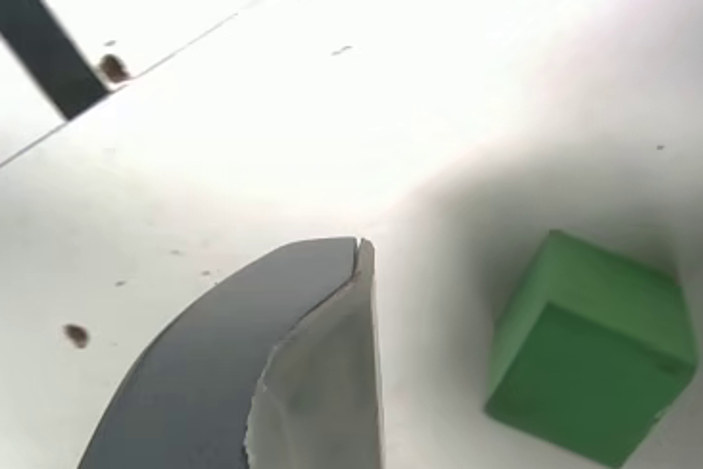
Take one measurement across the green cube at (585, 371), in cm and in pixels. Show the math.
Real size ~ 5.5 cm
Edges: (555, 444), (633, 259)
Size in the image = sqrt((633 - 555)**2 + (444 - 259)**2) = 201 px
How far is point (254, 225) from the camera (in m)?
0.230
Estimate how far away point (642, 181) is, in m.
0.194
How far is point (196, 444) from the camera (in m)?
0.079
